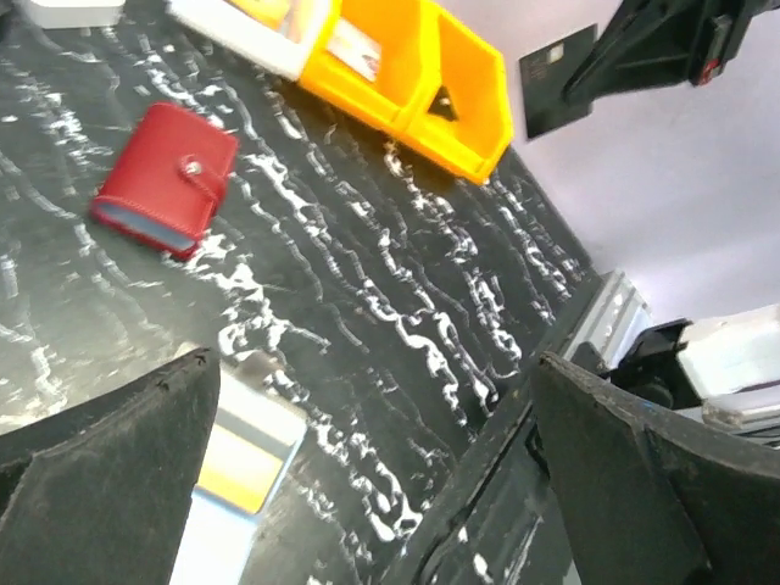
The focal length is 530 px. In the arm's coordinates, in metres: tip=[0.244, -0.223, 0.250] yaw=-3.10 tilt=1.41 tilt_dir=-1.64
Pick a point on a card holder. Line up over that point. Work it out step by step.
Card holder: at (160, 198)
Going straight down, the gripper lands at: (147, 477)
Error right in the picture ≈ -0.037 m, after correcting for the viewing angle (in raw pixels, the point is right of the landing spot)
Error up in the picture ≈ 0.177 m
Picture right, in the arm's axes = (cos(yaw), sin(yaw)) = (cos(-3.10), sin(-3.10)) = (-0.999, -0.042)
Picture up, in the arm's axes = (-sin(yaw), cos(yaw)) = (0.042, -0.999)
Move = error right × picture right + error up × picture up = -0.037 × (-0.999, -0.042) + 0.177 × (0.042, -0.999) = (0.044, -0.175) m
Goal = tip + move = (0.244, -0.223) + (0.044, -0.175) = (0.288, -0.398) m
Length of the move = √(0.044² + (-0.175)²) = 0.180 m
Lined up before the move (within 0.02 m)? 0.180 ≥ 0.02, so no
